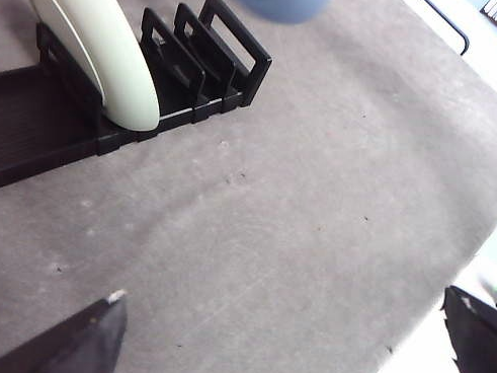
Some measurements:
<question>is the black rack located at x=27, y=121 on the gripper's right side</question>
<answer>no</answer>
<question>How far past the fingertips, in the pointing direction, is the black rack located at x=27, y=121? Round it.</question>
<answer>34 cm</answer>
